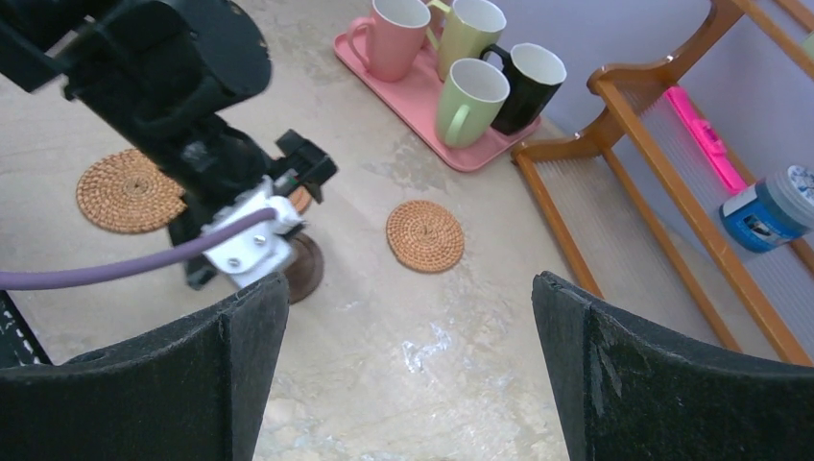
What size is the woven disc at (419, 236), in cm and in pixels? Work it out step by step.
Physical span ≈ 9.6 cm
Edge pixels: (387, 236), (463, 236)
Span in pixels = 463 − 387 = 76 px
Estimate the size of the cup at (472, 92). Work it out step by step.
Physical span ≈ 12.3 cm
Edge pixels: (443, 142), (489, 64)
Span in pixels = √((489 − 443)² + (142 − 64)²) = 91 px
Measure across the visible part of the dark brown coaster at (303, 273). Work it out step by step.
Physical span ≈ 7.1 cm
Edge pixels: (298, 302), (310, 238)
Span in pixels = √((310 − 298)² + (302 − 238)²) = 65 px
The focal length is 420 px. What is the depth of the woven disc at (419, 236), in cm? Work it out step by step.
Distance = focal length × physical span ÷ span in pixels = 420 × 9.6 ÷ 76 = 53.1 cm
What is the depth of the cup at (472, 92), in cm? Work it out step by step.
Distance = focal length × physical span ÷ span in pixels = 420 × 12.3 ÷ 91 = 56.8 cm
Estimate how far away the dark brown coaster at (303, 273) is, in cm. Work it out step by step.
Distance = focal length × physical span ÷ span in pixels = 420 × 7.1 ÷ 65 = 45.9 cm
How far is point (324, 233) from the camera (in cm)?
47.6
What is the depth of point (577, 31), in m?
0.63
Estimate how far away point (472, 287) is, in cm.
49.3
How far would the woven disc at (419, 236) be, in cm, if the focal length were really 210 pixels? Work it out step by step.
Distance = focal length × physical span ÷ span in pixels = 210 × 9.6 ÷ 76 = 26.5 cm
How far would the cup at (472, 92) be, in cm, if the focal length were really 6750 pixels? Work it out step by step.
Distance = focal length × physical span ÷ span in pixels = 6750 × 12.3 ÷ 91 = 912.4 cm
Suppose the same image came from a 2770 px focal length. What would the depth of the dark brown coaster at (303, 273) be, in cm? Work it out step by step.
Distance = focal length × physical span ÷ span in pixels = 2770 × 7.1 ÷ 65 = 302.6 cm
